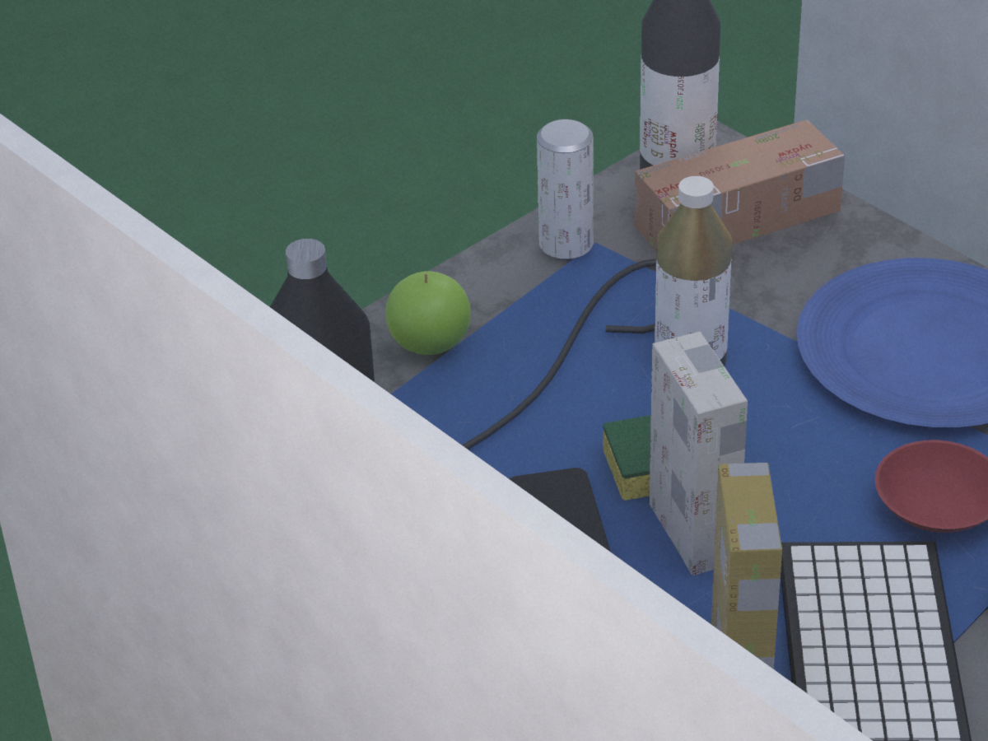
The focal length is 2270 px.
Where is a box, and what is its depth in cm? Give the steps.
Position in the image: (692, 442)
Edge pixels: (696, 574), (700, 332)
Span in the image = sqrt((700 - 696)**2 + (574 - 332)**2) = 242 px
Physical span ~ 20.3 cm
Distance from the camera = focal length * physical span / span in the image = 2270 * 20.3 / 242 = 190.4 cm
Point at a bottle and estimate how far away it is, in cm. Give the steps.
Position in the image: (694, 269)
Edge pixels: (656, 269), (730, 272)
Span in the image = sqrt((730 - 656)**2 + (272 - 269)**2) = 74 px
Physical span ~ 6.5 cm
Distance from the camera = focal length * physical span / span in the image = 2270 * 6.5 / 74 = 199.4 cm
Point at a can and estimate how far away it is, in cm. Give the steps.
Position in the image: (566, 189)
Edge pixels: (564, 119), (567, 259)
Span in the image = sqrt((567 - 564)**2 + (259 - 119)**2) = 140 px
Physical span ~ 13.9 cm
Distance from the camera = focal length * physical span / span in the image = 2270 * 13.9 / 140 = 225.4 cm
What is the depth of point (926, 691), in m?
1.751
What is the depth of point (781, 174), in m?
2.194
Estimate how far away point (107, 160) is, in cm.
374.1
